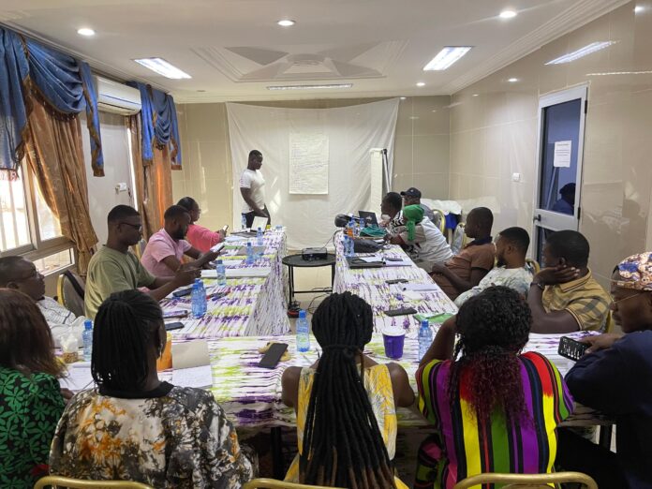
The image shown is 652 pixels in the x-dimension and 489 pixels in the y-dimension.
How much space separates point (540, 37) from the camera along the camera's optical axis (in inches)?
155

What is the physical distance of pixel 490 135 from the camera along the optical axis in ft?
18.2

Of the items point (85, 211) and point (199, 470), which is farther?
point (85, 211)

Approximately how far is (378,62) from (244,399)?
452 centimetres

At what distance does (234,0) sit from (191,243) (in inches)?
100

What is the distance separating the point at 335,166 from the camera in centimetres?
784

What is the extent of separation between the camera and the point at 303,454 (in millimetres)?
1214

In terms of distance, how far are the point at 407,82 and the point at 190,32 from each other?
3712 mm

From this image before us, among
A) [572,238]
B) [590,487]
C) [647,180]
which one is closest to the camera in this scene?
[590,487]

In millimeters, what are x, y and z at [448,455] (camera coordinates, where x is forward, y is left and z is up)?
(1298, -342, -591)

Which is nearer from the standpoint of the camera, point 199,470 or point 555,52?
point 199,470

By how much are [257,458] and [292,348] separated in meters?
0.50

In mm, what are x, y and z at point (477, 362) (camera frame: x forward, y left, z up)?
(1244, -406, -315)

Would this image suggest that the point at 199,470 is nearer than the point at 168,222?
Yes

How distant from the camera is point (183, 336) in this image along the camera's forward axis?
2174 millimetres

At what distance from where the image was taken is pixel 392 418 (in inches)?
49.0

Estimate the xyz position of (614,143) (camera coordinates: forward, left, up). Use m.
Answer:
(3.05, -1.90, 0.66)

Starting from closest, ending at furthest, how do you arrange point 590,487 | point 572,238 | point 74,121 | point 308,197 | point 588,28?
point 590,487 → point 572,238 → point 588,28 → point 74,121 → point 308,197

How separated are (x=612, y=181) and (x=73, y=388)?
129 inches

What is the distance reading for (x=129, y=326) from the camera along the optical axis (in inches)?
45.4

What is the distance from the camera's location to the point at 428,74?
5.88 meters

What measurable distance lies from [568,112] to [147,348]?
3.78m

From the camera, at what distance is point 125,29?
355 cm
